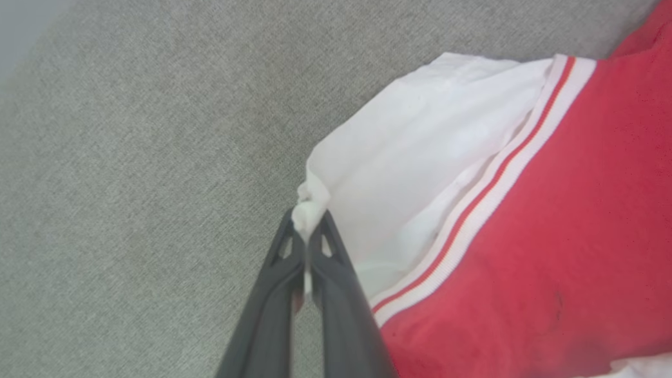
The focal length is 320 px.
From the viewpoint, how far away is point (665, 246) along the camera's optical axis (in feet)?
0.494

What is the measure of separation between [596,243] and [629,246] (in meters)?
0.017

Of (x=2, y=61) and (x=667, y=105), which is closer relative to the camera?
(x=667, y=105)

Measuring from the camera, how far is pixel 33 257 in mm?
163

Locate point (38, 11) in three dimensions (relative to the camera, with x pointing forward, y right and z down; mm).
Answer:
(169, -173, -103)

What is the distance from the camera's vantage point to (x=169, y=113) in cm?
15.9

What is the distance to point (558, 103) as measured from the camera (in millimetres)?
150

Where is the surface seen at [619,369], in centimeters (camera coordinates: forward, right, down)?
(14.2, 13.2, 8.4)

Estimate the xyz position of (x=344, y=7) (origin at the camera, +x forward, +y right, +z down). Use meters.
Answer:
(0.155, 0.004, -0.090)

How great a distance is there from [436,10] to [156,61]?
14.4cm

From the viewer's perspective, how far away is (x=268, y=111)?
15.6 cm

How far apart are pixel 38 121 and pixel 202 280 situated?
0.130 m

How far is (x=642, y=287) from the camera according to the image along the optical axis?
0.497 feet

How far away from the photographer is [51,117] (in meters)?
0.164

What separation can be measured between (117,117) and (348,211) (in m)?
0.131

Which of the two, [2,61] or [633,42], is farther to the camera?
[2,61]

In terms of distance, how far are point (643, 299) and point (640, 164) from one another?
6.7cm

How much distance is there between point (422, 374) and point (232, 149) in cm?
14.3

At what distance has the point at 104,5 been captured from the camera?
6.48 inches

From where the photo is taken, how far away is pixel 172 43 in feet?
0.523
